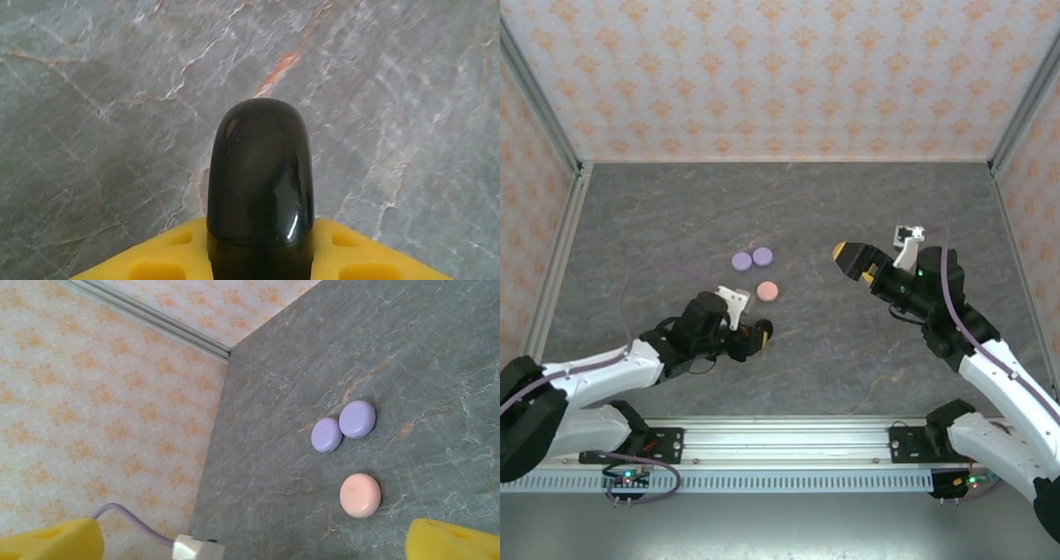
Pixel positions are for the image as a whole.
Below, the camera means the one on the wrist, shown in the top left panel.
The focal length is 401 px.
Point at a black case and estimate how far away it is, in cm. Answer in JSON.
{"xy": [259, 187], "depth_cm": 7.0}
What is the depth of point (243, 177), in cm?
7.0
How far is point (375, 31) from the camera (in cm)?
21.7
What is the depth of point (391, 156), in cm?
20.0
